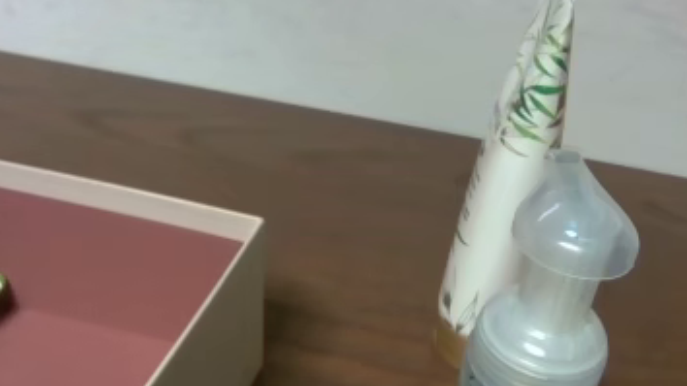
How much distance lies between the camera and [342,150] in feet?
1.80

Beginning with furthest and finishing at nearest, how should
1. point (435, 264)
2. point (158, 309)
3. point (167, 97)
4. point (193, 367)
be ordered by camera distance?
point (167, 97)
point (435, 264)
point (158, 309)
point (193, 367)

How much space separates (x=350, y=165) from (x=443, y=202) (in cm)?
8.6

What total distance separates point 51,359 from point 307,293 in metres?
0.14

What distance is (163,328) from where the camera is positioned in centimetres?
32.8

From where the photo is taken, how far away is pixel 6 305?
34.6cm

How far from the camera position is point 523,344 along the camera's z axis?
0.547 ft

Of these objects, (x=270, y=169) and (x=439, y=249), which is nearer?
(x=439, y=249)

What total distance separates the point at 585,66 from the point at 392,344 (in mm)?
317

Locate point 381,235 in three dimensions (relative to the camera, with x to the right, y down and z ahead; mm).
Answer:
(28, 30, 441)

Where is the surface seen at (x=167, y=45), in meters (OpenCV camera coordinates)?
(-0.160, -0.135, 0.617)

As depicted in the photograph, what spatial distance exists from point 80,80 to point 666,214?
1.779 feet

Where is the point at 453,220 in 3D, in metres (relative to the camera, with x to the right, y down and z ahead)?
(0.083, 0.021, 0.465)

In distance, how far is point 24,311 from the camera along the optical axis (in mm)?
349

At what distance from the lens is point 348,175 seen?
512mm

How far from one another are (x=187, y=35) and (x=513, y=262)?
0.42 m

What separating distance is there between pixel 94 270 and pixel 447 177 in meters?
0.29

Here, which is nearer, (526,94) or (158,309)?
(526,94)

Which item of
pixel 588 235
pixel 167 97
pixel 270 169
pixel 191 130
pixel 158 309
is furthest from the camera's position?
pixel 167 97

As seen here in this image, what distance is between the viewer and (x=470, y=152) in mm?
565

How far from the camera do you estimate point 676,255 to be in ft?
1.48

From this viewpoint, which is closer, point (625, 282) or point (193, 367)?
point (193, 367)

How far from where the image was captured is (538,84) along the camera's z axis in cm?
24.7
